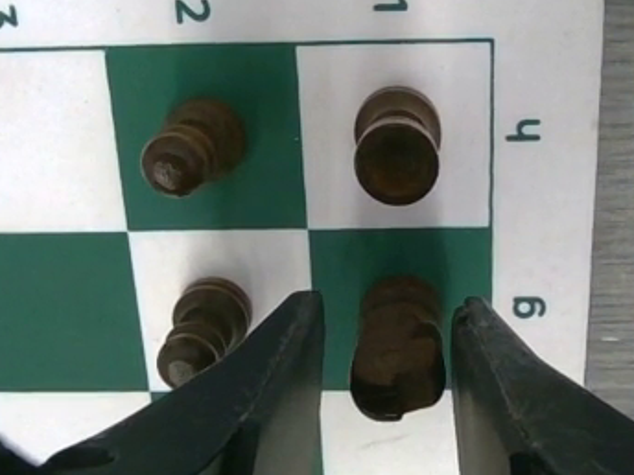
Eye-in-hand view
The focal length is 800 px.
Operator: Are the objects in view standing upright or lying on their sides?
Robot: The dark chess pieces are standing upright.
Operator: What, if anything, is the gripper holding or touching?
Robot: The gripper's jaws are positioned on either side of a dark brown chess piece that resembles a knight, but they do not appear to be gripping it.
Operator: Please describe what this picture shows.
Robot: The picture shows a corner of a green-and-white chessboard seen from above, with four dark brown chess pieces on it and two black gripper fingers reaching in around one of them.
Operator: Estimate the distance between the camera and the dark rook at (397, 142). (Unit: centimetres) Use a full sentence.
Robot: The picture puts the dark rook at (397, 142) at a depth of 12.6 cm.
